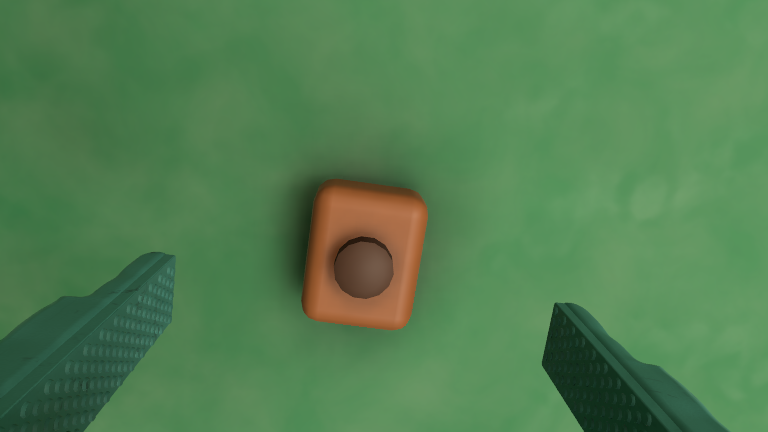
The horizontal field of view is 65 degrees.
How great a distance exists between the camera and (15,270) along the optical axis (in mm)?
273

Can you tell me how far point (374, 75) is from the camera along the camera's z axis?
0.849 ft

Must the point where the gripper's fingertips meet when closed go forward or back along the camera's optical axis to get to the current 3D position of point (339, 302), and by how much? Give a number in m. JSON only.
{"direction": "forward", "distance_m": 0.044}

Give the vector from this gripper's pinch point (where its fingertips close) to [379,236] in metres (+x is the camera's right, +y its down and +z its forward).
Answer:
(0.005, -0.024, 0.038)

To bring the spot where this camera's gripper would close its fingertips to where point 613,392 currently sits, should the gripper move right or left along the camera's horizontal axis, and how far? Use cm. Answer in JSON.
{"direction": "right", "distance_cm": 6.6}

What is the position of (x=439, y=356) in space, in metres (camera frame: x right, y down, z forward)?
(0.027, 0.068, 0.289)

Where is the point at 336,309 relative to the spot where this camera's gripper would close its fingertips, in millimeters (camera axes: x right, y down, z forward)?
(-13, 6, 45)

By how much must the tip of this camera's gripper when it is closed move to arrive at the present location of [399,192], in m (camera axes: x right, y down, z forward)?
(0.013, -0.042, 0.044)

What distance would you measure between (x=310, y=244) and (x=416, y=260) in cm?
4.4

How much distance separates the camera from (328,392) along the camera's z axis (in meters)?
0.292

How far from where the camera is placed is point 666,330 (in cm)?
29.0

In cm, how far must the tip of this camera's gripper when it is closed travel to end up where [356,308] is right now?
4.6

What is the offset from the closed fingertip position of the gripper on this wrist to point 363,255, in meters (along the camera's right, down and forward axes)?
(-0.001, -0.017, 0.028)

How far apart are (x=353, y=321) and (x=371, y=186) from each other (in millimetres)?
57

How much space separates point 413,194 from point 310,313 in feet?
0.217

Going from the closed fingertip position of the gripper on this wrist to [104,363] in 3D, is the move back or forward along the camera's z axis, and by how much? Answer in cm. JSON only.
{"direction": "back", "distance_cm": 6.1}

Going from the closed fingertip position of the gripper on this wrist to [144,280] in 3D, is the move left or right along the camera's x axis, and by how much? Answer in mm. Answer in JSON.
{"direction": "left", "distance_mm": 62}

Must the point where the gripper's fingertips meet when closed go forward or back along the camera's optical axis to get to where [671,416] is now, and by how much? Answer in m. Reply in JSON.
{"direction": "back", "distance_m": 0.070}

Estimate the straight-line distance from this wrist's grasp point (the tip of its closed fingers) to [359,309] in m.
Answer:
0.046

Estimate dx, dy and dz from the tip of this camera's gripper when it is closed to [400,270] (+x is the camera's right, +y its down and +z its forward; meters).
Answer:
(0.013, -0.010, 0.042)
